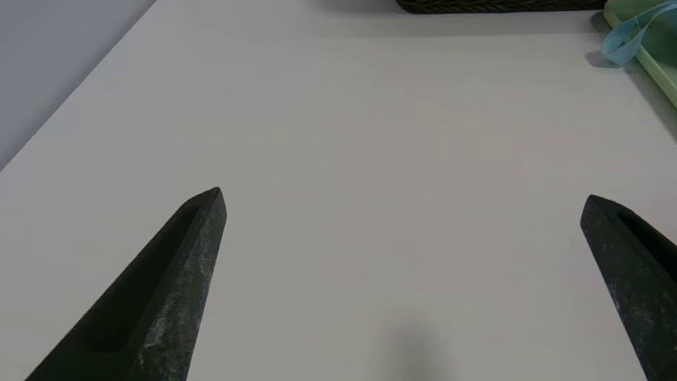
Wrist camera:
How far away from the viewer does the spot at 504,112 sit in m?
0.317 metres
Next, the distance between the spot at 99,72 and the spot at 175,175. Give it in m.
0.175 metres
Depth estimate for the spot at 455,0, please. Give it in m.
0.434 metres
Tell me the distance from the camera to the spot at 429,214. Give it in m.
0.250 metres
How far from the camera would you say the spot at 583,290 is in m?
0.205 metres
